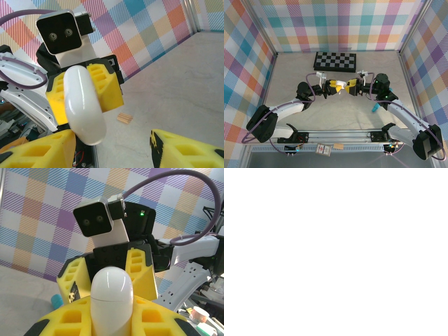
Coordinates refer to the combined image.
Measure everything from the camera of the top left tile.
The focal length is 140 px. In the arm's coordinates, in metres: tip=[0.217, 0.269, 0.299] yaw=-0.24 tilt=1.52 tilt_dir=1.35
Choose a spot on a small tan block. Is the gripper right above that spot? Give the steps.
Small tan block: pixel (124, 118)
Where the gripper would land: (112, 136)
Gap right in the image ≈ -0.096 m, ignoring height (the point only appears right of the landing spot because of the viewpoint)
Gap up in the image ≈ 0.325 m
Image right, in the arm's axes = (cos(yaw), sin(yaw)) = (cos(-0.24), sin(-0.24)) = (0.971, -0.238)
Image up, in the arm's axes = (-sin(yaw), cos(yaw)) = (0.238, 0.971)
Move = gap right * image right + gap up * image up = -0.096 * (0.971, -0.238) + 0.325 * (0.238, 0.971) = (-0.016, 0.338) m
New position = tip + move = (0.217, 0.269) + (-0.016, 0.338) = (0.201, 0.607) m
Distance to move = sqrt((-0.016)^2 + 0.338^2) = 0.338 m
Lined up (within 0.02 m)? 0.338 >= 0.02, so no
